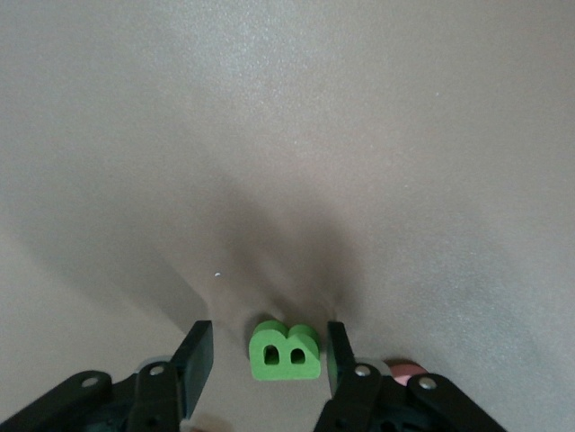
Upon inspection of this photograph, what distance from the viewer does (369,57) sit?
0.447ft

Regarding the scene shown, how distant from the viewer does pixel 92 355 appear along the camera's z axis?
0.559ft

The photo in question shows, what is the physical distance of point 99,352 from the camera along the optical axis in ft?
0.557

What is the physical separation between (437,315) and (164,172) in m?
0.135

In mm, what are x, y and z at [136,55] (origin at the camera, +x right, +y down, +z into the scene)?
(-64, -68, 143)

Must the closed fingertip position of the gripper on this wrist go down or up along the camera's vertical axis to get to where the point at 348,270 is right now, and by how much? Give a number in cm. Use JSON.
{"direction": "up", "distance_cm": 4.0}

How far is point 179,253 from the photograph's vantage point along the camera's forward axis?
0.157m

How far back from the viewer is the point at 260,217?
15.1 centimetres

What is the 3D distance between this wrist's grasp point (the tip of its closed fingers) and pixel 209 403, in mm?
41

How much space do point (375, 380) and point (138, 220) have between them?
117 millimetres

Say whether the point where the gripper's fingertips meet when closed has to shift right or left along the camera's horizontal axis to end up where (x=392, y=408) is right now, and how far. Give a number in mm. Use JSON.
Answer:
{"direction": "right", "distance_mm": 41}

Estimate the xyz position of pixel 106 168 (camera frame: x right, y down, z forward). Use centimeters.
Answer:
(-8.1, -2.2, 15.2)

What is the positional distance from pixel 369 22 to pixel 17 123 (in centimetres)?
15.5

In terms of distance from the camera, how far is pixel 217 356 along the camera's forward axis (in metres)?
0.165

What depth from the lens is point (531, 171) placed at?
13.9 cm

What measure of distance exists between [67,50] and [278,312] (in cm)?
14.4

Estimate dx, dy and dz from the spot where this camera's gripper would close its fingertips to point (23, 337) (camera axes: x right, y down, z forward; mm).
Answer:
(-122, -4, 7)

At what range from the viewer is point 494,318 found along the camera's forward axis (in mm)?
152

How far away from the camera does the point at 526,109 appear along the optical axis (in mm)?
135

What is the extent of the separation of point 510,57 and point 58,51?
0.182 m

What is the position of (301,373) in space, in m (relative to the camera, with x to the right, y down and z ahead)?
(0.005, 0.068, 0.155)

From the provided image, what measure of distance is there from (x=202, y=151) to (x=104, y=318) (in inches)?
3.70
